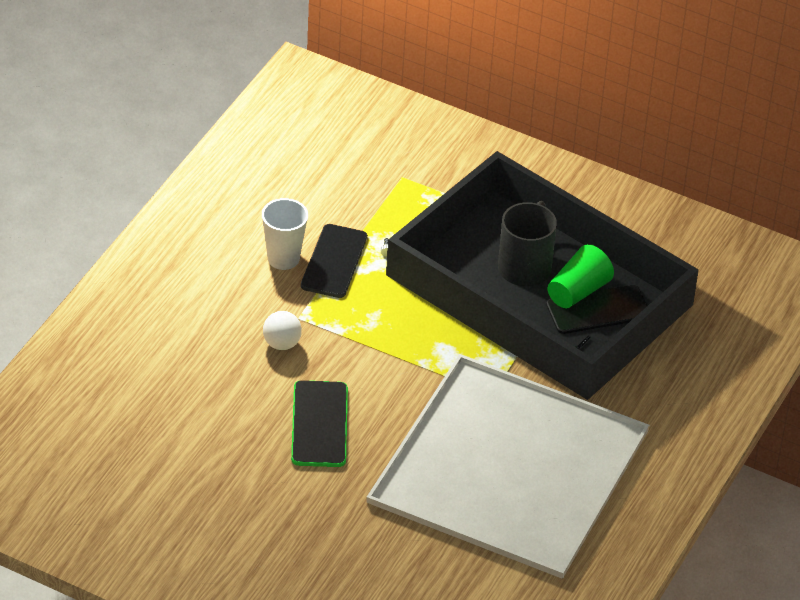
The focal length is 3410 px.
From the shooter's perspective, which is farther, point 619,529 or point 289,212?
point 289,212

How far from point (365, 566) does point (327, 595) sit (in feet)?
0.244

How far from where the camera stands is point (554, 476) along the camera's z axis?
482.0 cm

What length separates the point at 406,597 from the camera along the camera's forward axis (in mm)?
4659

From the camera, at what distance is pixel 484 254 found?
5127 mm

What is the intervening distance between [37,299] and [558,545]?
1491mm

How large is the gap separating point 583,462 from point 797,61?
0.719m

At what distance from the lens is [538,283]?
508.7cm

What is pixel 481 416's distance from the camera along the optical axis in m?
4.894

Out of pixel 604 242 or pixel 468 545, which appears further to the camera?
pixel 604 242

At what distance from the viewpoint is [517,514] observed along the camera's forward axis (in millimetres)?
4767

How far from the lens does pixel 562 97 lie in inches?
211.57

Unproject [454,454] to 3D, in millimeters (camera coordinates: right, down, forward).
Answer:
(77, 219, 4841)

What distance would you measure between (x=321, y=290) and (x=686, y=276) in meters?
0.539

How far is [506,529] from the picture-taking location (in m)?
4.747

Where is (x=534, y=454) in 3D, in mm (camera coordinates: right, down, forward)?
(191, 220, 4848)

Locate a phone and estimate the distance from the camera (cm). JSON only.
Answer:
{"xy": [599, 309], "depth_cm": 504.5}

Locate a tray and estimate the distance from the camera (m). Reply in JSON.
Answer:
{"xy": [509, 465], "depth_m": 4.831}

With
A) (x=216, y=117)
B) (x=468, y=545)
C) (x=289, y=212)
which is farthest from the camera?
(x=216, y=117)
